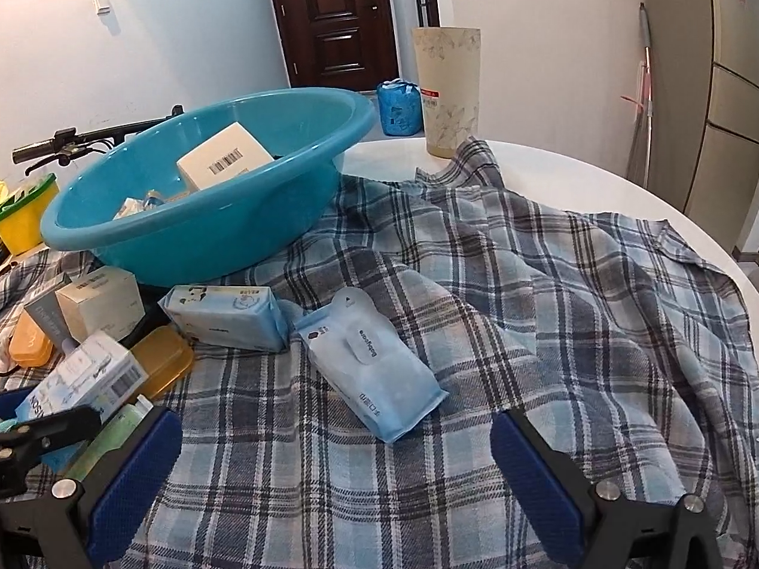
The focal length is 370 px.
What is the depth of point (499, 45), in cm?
107.6
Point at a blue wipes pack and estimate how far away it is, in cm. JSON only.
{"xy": [371, 366], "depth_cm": 17.9}
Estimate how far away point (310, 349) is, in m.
0.196
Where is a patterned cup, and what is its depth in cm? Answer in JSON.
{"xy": [446, 91], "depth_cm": 35.4}
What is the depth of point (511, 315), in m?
0.210
